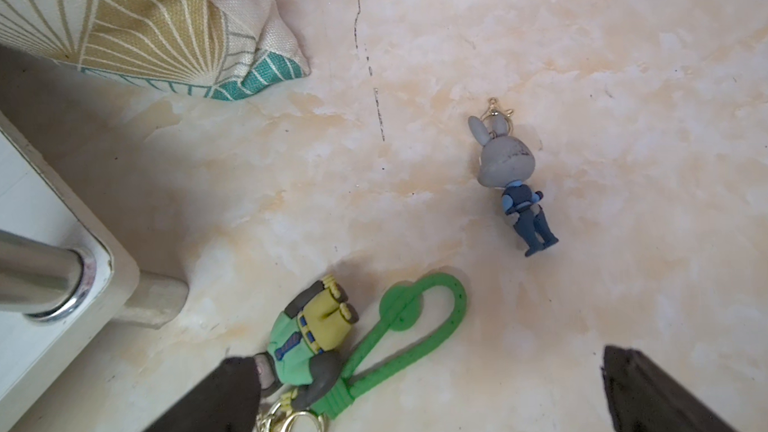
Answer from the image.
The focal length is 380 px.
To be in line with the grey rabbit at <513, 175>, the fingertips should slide 0.047 m to the right.
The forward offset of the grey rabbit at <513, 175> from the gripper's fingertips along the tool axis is 0.131 m.
